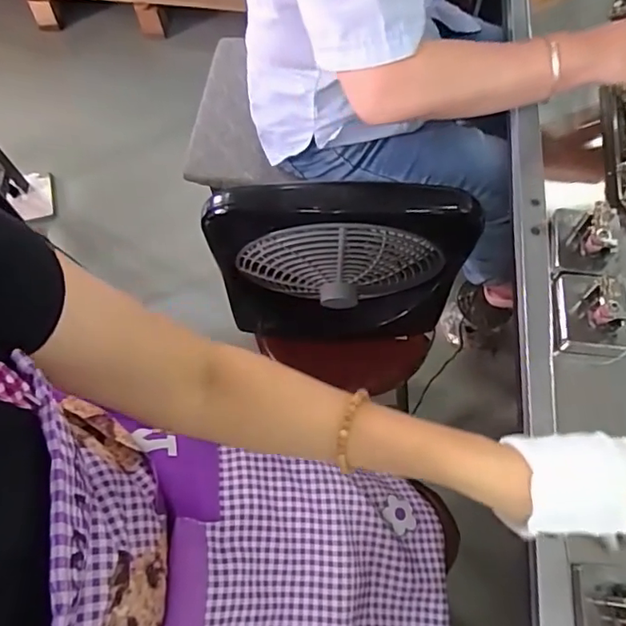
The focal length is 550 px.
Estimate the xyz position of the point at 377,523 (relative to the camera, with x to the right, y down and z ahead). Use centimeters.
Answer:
(6.4, 20.7, 53.8)

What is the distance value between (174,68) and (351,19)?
1.407 metres

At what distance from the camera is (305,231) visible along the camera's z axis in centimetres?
57.6

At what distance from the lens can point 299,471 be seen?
0.532 meters

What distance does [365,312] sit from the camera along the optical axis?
768 millimetres

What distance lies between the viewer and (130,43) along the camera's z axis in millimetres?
1722

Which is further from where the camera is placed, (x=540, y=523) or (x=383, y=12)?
(x=383, y=12)

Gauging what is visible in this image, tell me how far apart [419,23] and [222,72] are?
0.547 m

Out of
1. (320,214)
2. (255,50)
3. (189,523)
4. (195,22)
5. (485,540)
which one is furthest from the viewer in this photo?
(195,22)

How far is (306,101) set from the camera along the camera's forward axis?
68.7cm

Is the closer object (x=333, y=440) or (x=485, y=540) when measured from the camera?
(x=333, y=440)

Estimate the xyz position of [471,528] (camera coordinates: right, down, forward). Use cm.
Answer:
(33.2, 45.1, 114.1)

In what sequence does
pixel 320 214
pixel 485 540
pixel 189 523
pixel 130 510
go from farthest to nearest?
1. pixel 485 540
2. pixel 320 214
3. pixel 189 523
4. pixel 130 510

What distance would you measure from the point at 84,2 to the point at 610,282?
179.1cm

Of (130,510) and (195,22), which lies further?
(195,22)

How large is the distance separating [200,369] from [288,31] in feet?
1.417

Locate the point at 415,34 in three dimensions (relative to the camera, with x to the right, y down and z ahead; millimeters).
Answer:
(84, -229, 448)

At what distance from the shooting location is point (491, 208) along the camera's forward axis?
0.784 meters

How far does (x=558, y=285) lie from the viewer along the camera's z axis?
47.3 cm

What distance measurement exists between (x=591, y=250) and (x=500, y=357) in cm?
86.1

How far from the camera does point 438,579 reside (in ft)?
1.815

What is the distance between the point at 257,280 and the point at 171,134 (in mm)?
1209

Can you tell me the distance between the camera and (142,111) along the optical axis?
1.760m
